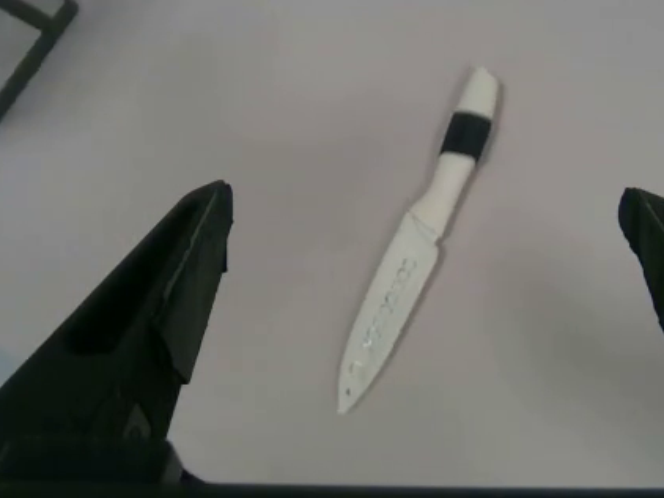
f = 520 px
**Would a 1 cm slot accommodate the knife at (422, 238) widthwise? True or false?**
False

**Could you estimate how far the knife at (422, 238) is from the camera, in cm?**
About 30.8 cm

